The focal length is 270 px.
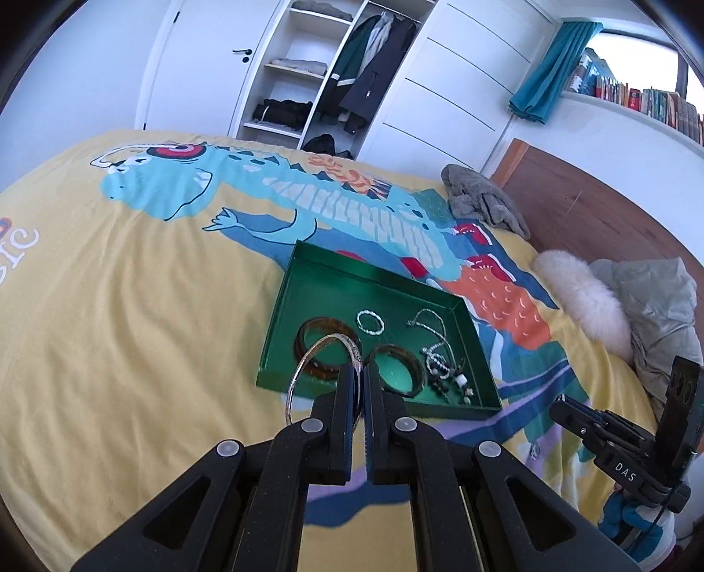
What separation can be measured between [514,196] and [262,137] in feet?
4.747

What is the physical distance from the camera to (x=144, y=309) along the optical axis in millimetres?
227

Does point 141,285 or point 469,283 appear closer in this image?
point 141,285

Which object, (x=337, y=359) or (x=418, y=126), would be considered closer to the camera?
(x=337, y=359)

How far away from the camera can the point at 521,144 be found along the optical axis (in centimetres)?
104.2

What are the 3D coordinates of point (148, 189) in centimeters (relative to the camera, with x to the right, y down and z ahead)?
(-40.2, -21.1, 37.1)

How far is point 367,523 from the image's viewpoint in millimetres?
175

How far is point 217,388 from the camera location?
21.5 cm

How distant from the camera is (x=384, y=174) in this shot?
107.4 cm

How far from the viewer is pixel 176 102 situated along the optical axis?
1.286 m

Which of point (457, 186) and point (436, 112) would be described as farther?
point (436, 112)

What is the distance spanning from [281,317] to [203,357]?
0.104 metres

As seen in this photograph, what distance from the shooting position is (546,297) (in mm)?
512

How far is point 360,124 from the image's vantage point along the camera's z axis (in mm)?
1374

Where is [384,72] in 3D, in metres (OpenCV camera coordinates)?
(0.137, -1.187, 1.043)

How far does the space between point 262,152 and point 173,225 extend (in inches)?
21.21

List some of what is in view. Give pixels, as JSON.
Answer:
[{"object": "thin silver bangle", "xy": [308, 365]}]

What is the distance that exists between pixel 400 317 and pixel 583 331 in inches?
16.99
